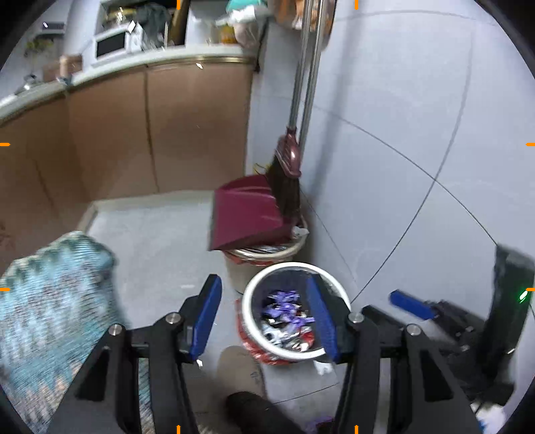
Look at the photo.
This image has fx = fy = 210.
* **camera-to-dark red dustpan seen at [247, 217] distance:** 573 mm
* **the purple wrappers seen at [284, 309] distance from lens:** 528 mm
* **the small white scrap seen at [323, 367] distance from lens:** 534 mm
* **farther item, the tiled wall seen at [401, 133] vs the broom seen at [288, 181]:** the broom
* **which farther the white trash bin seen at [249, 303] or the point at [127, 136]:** the point at [127, 136]
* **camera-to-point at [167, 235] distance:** 891 mm
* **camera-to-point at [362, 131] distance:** 374 mm
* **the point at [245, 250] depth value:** 518 mm
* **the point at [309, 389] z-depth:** 479 mm
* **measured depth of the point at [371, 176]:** 374 mm
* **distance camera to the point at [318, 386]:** 484 mm
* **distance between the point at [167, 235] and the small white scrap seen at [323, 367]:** 851 mm
